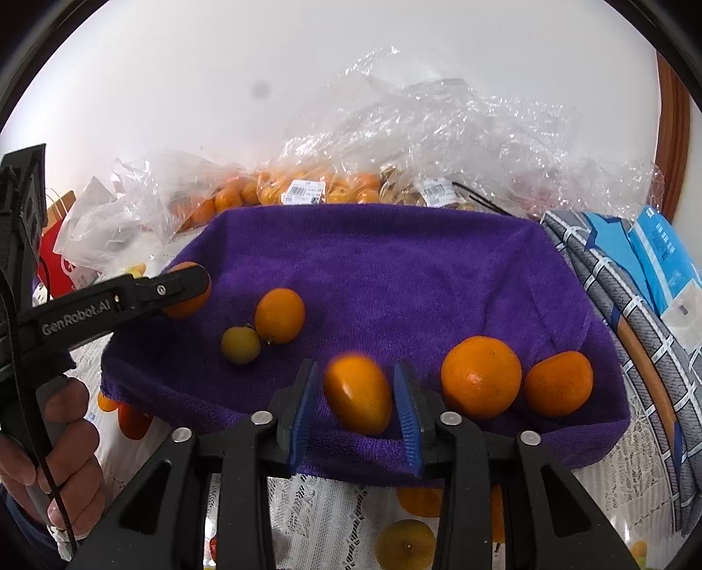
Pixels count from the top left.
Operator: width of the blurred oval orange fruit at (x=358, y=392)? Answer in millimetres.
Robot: ~29 mm
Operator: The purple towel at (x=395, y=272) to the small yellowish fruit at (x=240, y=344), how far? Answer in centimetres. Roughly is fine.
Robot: ~13 cm
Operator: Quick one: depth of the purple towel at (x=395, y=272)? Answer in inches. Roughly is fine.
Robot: ~9 in
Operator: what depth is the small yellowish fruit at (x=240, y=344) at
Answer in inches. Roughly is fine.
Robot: ~6 in
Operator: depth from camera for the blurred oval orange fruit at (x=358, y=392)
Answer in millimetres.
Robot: ~113 mm
